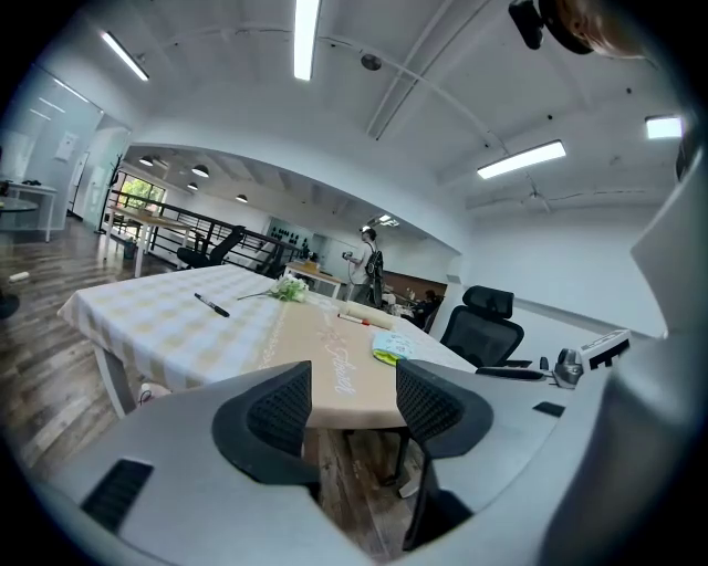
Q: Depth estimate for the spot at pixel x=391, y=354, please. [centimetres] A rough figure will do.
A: 43 centimetres
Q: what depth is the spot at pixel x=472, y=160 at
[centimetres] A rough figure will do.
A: 224 centimetres
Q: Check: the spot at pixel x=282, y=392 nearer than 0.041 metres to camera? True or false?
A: false
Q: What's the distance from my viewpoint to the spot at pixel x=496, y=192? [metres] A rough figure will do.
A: 2.57 metres
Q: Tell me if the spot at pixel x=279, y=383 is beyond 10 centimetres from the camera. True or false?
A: false
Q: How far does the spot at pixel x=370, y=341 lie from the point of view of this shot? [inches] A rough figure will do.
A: 22 inches
